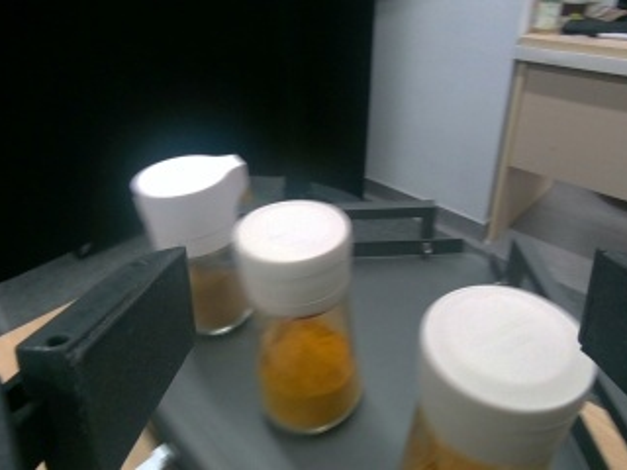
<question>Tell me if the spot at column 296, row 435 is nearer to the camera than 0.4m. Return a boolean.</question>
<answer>True</answer>
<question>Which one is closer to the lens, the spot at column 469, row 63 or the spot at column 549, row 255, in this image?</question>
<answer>The spot at column 469, row 63.</answer>
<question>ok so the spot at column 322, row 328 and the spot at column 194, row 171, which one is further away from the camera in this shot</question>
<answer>The spot at column 194, row 171.</answer>
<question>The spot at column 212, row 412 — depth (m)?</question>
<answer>0.276m.</answer>
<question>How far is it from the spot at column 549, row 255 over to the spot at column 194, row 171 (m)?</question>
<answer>1.592m.</answer>
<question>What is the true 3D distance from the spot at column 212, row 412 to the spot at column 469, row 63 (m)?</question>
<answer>1.365m.</answer>
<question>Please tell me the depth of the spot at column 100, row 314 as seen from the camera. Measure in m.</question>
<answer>0.071m.</answer>
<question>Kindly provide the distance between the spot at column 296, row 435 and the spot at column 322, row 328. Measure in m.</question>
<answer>0.089m.</answer>
